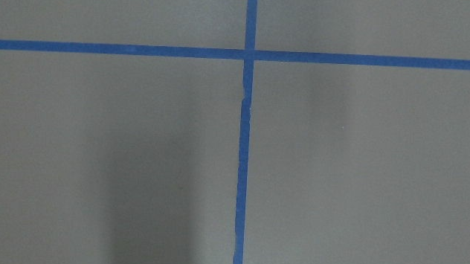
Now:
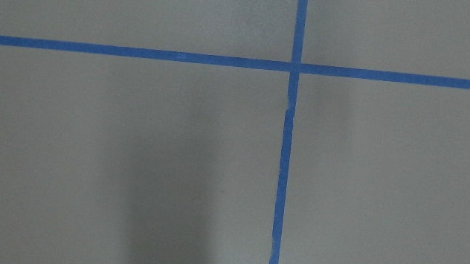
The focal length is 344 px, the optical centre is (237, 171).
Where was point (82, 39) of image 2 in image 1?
[26, 37]
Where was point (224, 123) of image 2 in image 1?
[178, 117]
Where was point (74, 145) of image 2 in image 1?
[25, 147]
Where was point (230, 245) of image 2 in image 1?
[192, 242]
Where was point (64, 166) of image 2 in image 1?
[16, 169]
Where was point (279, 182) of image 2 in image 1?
[240, 175]
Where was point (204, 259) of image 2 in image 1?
[166, 258]
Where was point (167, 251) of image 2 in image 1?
[128, 252]
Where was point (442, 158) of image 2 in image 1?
[406, 141]
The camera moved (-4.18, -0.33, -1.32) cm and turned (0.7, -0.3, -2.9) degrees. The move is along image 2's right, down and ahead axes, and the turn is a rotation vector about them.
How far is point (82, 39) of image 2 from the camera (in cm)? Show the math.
In image 1: (26, 37)
Lens distortion: small
Corrected for the turn = (26, 37) rotated by (-0.7, 0.3, 2.9) degrees = (36, 32)
Parallax in x = 36 - 82 = -46 px
Pixels from centre = 36 - 237 = -201 px
Depth = (focal length * move right - pixels from centre * move ahead) / parallax = (344 * (-4.18) - (-201) * (-1.32)) / (-46) = (-1437.92 - 265.32) / (-46) = -1703.24 / (-46) = 37.0 cm
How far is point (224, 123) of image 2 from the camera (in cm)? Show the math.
In image 1: (178, 117)
Lens distortion: small
Corrected for the turn = (178, 117) rotated by (-0.7, 0.3, 2.9) degrees = (183, 118)
Parallax in x = 183 - 224 = -41 px
Pixels from centre = 183 - 237 = -54 px
Depth = (focal length * move right - pixels from centre * move ahead) / parallax = (344 * (-4.18) - (-54) * (-1.32)) / (-41) = (-1437.92 - 71.28) / (-41) = -1509.2 / (-41) = 36.8 cm
